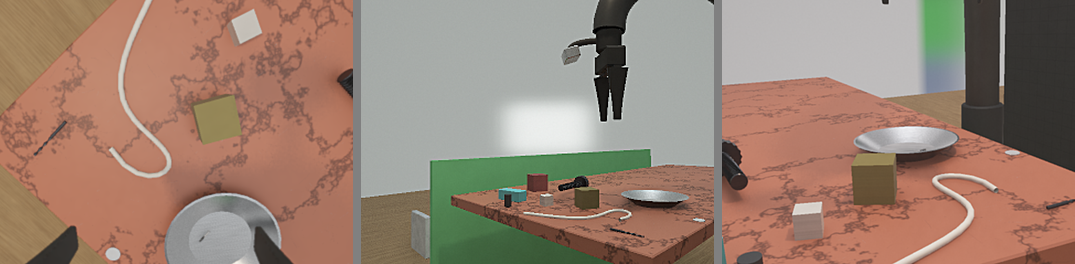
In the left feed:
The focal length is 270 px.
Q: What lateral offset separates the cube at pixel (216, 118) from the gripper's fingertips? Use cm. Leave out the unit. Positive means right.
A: 4.7
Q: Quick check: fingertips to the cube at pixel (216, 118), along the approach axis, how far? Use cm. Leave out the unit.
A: 16.5
